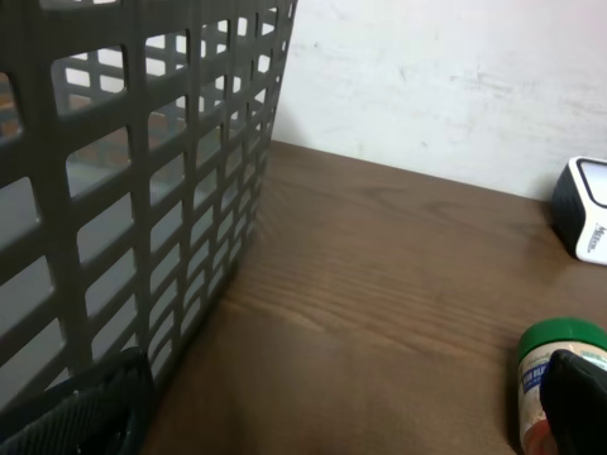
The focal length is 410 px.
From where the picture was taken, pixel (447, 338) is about 0.329 metres away.
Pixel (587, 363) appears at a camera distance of 0.079 metres.
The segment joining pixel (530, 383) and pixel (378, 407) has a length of 0.099 metres.
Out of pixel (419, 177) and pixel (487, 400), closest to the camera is pixel (487, 400).
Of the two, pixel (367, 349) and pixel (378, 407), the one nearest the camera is pixel (378, 407).
